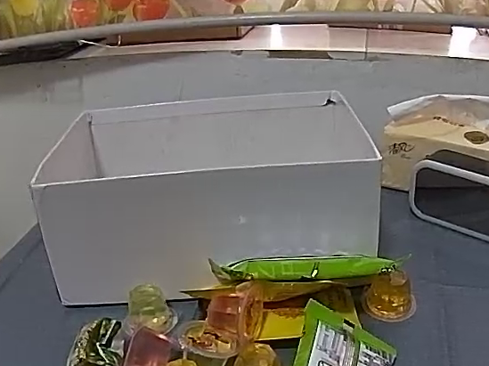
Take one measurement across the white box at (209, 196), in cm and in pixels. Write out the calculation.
True span ~ 28.0 cm
Edge pixels: (36, 214), (379, 179)
Span in pixels = sqrt((379 - 36)**2 + (214 - 179)**2) = 345 px
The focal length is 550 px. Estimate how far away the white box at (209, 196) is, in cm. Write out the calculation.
Distance = focal length * true span / span in pixels = 550 * 28.0 / 345 = 44.6 cm
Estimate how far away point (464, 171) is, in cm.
52.5
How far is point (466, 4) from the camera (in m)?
0.688
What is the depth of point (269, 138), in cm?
61.6
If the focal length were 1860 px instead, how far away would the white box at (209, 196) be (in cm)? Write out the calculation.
Distance = focal length * true span / span in pixels = 1860 * 28.0 / 345 = 151.0 cm
